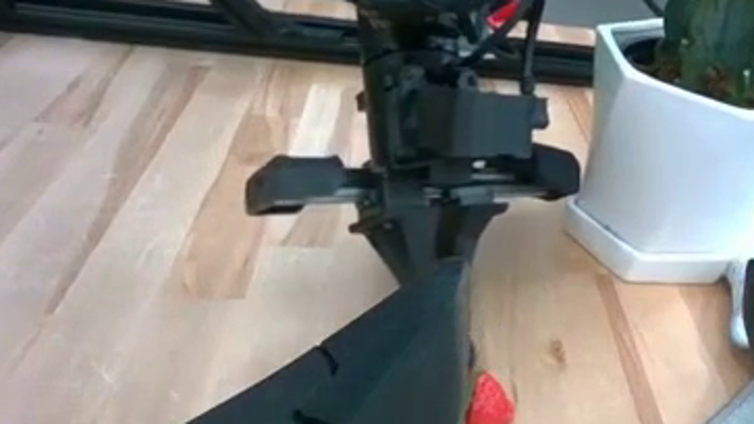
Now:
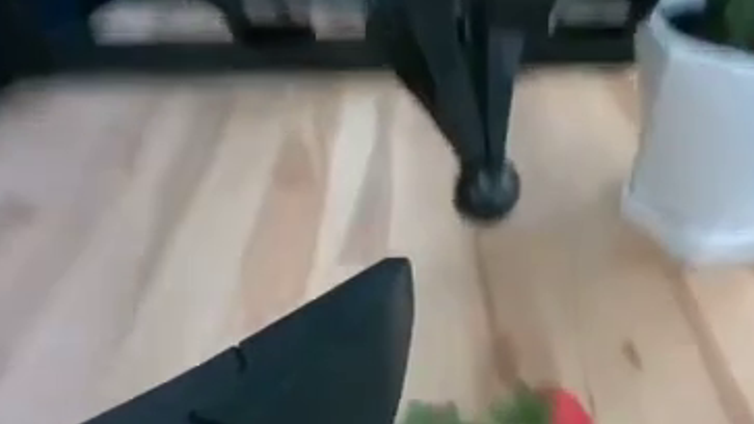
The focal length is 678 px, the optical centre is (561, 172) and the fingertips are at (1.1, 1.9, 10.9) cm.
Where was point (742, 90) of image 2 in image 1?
[687, 120]
